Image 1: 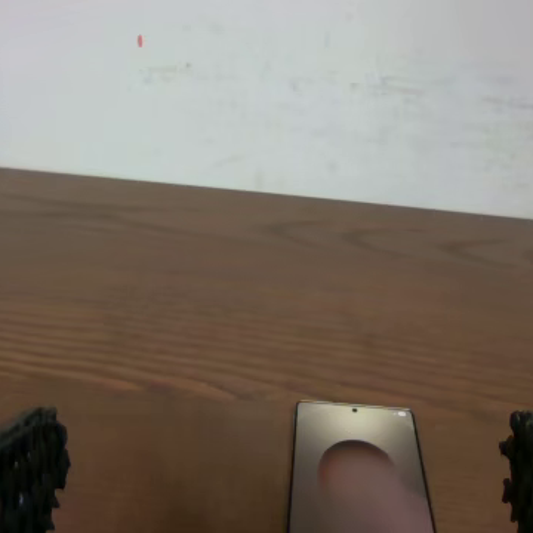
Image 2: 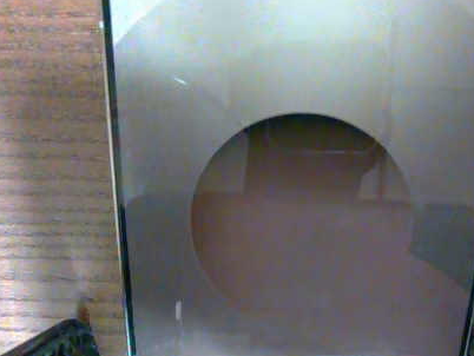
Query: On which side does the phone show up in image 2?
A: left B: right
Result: B
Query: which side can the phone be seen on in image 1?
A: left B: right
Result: B
